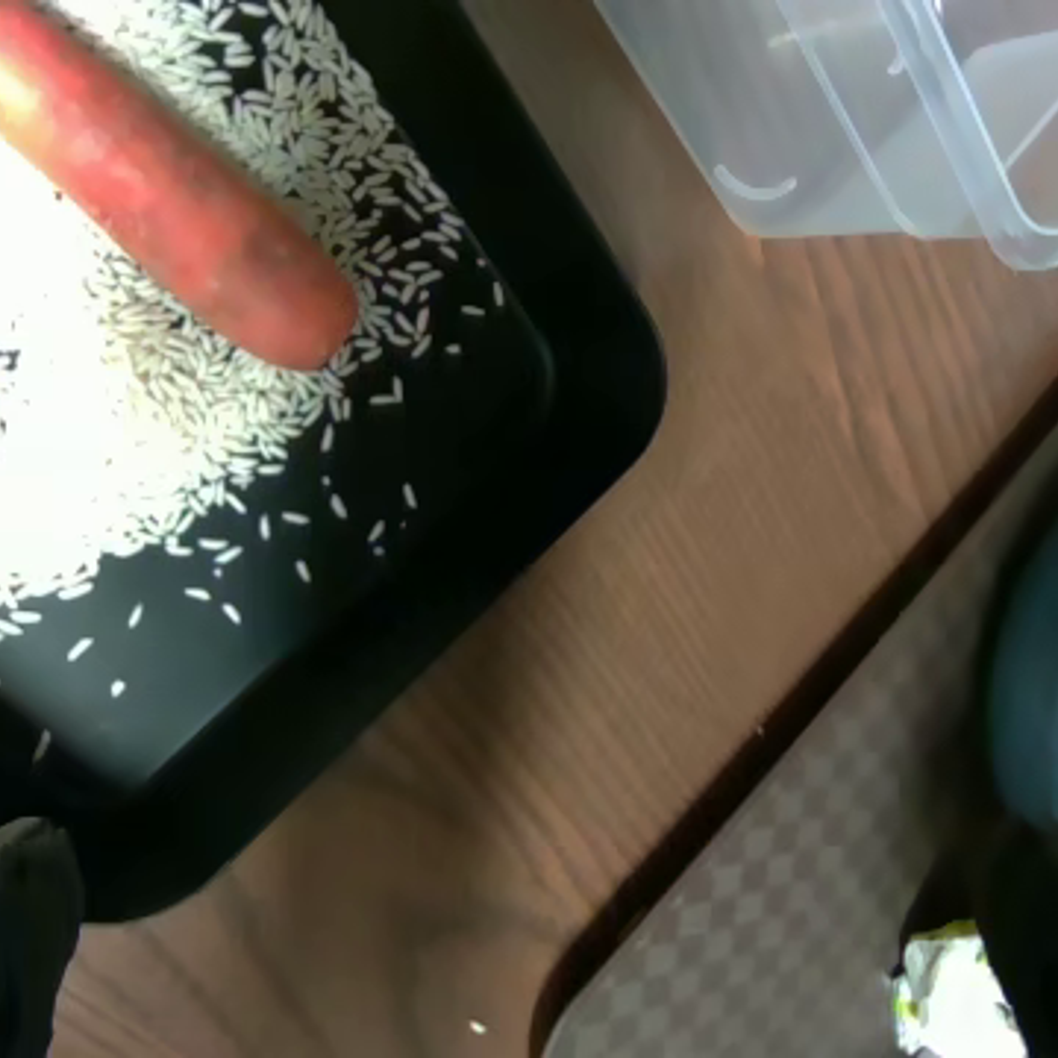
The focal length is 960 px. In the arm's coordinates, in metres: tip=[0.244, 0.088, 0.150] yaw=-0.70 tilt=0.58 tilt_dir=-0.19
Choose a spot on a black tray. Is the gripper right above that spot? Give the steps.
Black tray: pixel (553, 412)
Spot straight below the gripper: (203, 560)
Error right in the image ≈ 0.094 m
Error up in the image ≈ 0.034 m
Image right, in the arm's axes = (cos(yaw), sin(yaw)) = (cos(-0.70), sin(-0.70)) = (0.765, -0.644)
Image up, in the arm's axes = (-sin(yaw), cos(yaw)) = (0.644, 0.765)
Move = error right × image right + error up × image up = 0.094 × (0.765, -0.644) + 0.034 × (0.644, 0.765) = (0.094, -0.035) m
New position = tip + move = (0.244, 0.088) + (0.094, -0.035) = (0.338, 0.053) m
Length of the move = √(0.094² + (-0.035)²) = 0.100 m
Lined up (within 0.02 m)? 0.100 ≥ 0.02, so no
